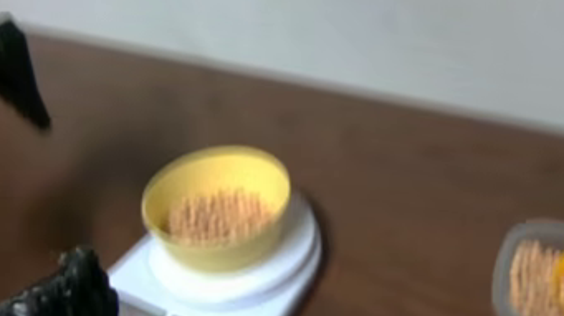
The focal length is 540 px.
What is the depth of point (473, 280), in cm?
46.9
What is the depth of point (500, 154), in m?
0.634
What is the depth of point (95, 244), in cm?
48.6
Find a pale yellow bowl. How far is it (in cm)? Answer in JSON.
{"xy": [219, 169], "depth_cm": 48.5}
